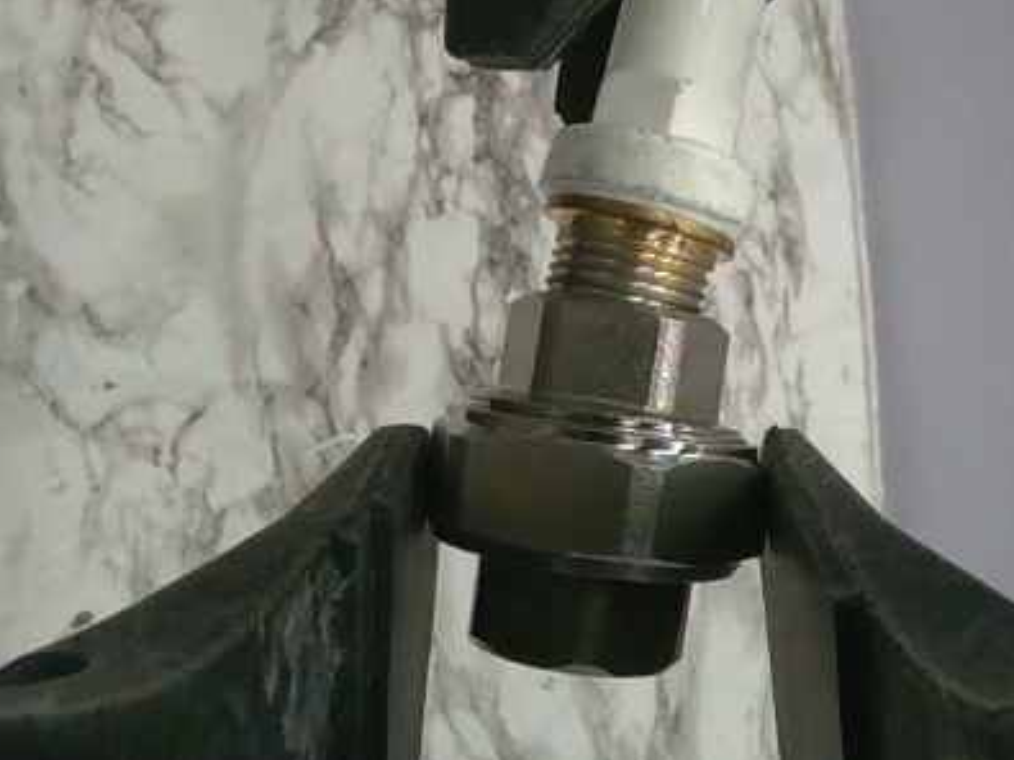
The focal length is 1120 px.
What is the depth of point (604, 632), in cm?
12.5
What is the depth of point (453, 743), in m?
0.48
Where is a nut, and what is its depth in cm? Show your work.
Location: (630, 355)
Endpoints: (510, 337), (726, 371)
Apparent span = √((726 - 510)² + (371 - 337)²) = 219 px
Physical span ≈ 2.6 cm
Distance = focal length × physical span / apparent span = 1120 × 2.6 / 219 = 13.3 cm
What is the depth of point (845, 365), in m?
0.74
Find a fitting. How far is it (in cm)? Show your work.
Location: (599, 496)
Endpoints: (582, 671), (628, 203)
Apparent span = √((628 - 582)² + (671 - 203)²) = 470 px
Physical span ≈ 5.3 cm
Distance = focal length × physical span / apparent span = 1120 × 5.3 / 470 = 12.6 cm
